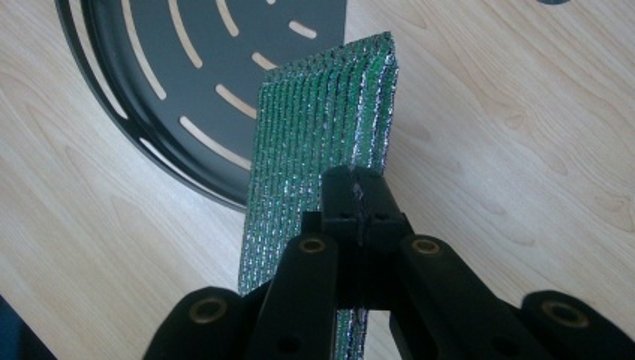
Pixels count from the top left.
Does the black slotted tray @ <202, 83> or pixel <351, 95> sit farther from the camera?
The black slotted tray @ <202, 83>.
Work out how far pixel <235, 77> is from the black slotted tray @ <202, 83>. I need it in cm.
2.8 cm.
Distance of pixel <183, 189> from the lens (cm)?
27.0 cm.
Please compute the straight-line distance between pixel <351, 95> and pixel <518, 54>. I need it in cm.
21.8 cm.
